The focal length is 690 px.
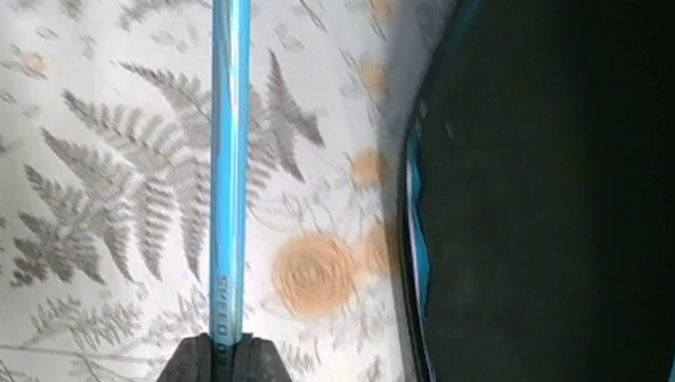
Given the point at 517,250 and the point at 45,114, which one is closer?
the point at 45,114

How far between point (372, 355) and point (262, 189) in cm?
9.6

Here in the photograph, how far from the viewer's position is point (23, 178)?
29.0 cm

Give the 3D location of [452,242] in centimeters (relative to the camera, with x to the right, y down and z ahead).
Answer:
(5.4, 2.5, 33.9)

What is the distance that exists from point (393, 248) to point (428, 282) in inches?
0.90

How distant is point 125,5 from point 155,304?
5.33 inches

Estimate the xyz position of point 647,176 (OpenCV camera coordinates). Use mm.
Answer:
(148, -5, 356)

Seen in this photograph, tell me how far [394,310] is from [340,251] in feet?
0.130

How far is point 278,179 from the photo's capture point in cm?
32.3

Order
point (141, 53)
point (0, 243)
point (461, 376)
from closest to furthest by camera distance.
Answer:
point (0, 243)
point (141, 53)
point (461, 376)

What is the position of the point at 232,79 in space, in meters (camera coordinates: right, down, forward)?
(-0.020, -0.020, 0.128)

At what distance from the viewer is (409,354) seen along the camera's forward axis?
0.336 m

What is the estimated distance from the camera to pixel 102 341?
29.5 cm

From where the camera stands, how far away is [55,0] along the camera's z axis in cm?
30.0

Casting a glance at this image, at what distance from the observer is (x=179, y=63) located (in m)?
0.314

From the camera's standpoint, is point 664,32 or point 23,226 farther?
point 664,32

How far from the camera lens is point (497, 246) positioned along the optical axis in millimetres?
346

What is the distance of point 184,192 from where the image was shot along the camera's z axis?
31.0cm

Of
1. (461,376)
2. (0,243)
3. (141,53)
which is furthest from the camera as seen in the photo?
(461,376)

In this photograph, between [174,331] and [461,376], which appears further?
[461,376]

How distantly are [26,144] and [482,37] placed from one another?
21.4 cm

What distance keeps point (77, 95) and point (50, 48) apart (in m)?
0.023

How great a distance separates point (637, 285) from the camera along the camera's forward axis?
355 mm
